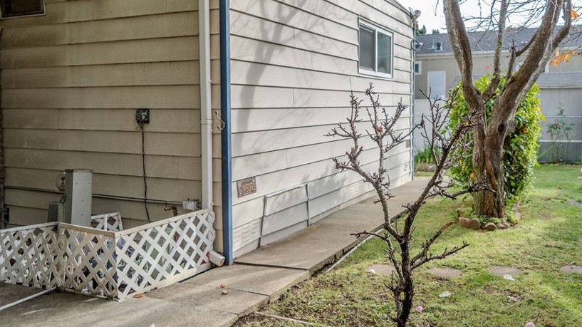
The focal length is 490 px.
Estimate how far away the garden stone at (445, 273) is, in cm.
404.1
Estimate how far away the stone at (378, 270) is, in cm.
412.1
